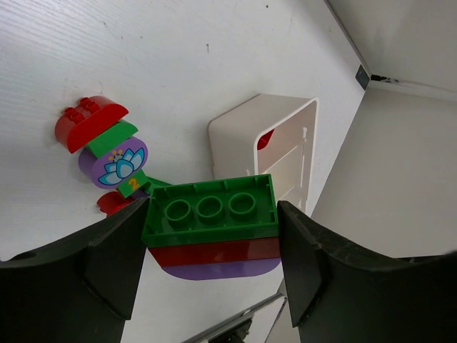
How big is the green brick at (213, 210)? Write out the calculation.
Actual size ≈ 6.2 cm
Edges: (146, 217), (276, 205)
Size in the image = sqrt((276 - 146)^2 + (217 - 205)^2) = 131 px
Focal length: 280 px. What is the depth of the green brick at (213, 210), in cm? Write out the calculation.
Distance from the camera = focal length * actual size / size in the image = 280 * 6.2 / 131 = 13.3 cm
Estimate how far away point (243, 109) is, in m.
0.397
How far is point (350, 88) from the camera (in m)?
0.689
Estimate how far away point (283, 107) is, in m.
0.375
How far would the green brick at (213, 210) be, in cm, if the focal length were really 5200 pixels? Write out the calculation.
Distance from the camera = focal length * actual size / size in the image = 5200 * 6.2 / 131 = 246.1 cm
